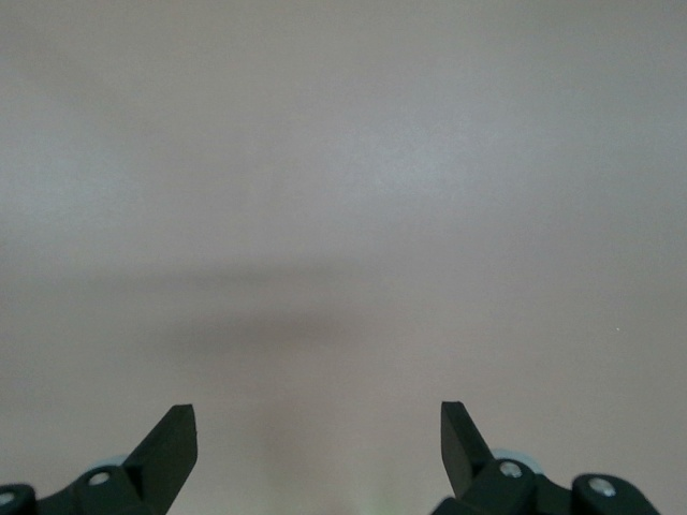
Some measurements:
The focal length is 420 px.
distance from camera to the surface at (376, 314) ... 646 mm
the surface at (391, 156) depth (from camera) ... 613 mm
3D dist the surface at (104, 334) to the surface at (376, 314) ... 437 mm
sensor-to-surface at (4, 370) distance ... 678 mm
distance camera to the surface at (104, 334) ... 663 mm
